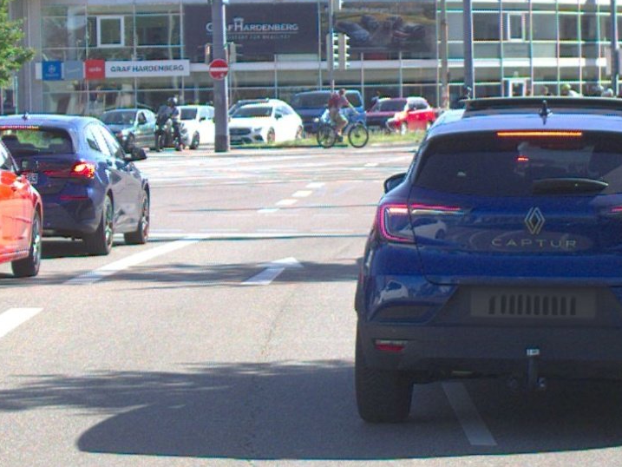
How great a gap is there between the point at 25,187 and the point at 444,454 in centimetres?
1153

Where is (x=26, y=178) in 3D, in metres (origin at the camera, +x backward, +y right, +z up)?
(-24.69, -2.37, 0.46)

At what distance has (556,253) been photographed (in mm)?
13740

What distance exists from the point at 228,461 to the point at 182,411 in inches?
79.4

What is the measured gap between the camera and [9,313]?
71.7ft

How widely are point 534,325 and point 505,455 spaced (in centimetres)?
67

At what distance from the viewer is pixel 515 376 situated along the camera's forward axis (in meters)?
14.0

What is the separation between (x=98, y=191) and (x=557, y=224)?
54.0ft

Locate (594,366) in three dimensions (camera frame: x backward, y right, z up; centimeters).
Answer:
(-1371, 130, -61)

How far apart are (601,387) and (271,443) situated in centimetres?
165

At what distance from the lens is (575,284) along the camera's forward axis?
13.7m

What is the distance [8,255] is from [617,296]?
35.5ft

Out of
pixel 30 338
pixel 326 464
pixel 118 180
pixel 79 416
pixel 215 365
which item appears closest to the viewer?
pixel 326 464

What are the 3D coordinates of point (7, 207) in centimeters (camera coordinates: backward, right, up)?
(-2382, -244, 21)

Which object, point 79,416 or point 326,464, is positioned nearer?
point 326,464

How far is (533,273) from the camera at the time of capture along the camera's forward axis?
1378 cm

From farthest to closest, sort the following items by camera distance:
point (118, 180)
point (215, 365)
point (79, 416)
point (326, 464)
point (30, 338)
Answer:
point (118, 180), point (30, 338), point (215, 365), point (79, 416), point (326, 464)

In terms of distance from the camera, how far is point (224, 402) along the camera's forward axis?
15.8 m

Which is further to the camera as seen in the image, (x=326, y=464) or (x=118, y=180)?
(x=118, y=180)

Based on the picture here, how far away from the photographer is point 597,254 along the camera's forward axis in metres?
13.8

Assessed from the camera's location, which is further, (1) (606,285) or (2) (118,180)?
(2) (118,180)

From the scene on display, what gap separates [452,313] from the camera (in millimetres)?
13878

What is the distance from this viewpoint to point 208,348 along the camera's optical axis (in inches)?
747
